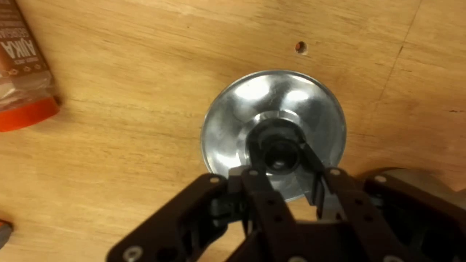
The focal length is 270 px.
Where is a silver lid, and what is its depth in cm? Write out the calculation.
Position in the image: (274, 94)
Opposite edges: (202, 128), (343, 114)
Apparent size = √((343 − 202)² + (128 − 114)²) = 142 px
Real size ≈ 9.2 cm
Depth = focal length × real size / apparent size = 270 × 9.2 / 142 = 17.5 cm
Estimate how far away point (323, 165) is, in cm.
13.7
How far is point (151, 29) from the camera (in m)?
0.21
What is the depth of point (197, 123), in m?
0.24
